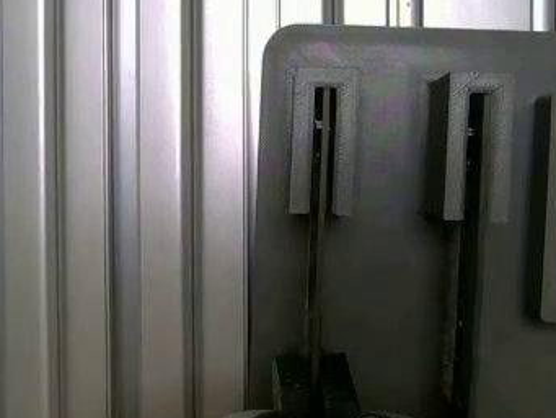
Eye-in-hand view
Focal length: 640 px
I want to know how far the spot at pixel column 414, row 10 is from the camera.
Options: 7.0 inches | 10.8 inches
7.0 inches
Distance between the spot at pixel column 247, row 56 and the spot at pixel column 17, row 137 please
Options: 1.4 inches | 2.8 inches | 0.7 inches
2.8 inches
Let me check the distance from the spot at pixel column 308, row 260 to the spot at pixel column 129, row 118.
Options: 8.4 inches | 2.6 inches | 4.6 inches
2.6 inches
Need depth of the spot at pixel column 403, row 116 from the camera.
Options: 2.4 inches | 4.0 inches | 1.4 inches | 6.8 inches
6.8 inches
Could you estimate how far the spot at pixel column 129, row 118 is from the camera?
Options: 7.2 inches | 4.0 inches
7.2 inches
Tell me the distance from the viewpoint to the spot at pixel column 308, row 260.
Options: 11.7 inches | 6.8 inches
6.8 inches
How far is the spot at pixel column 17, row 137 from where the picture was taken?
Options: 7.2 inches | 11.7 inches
7.2 inches
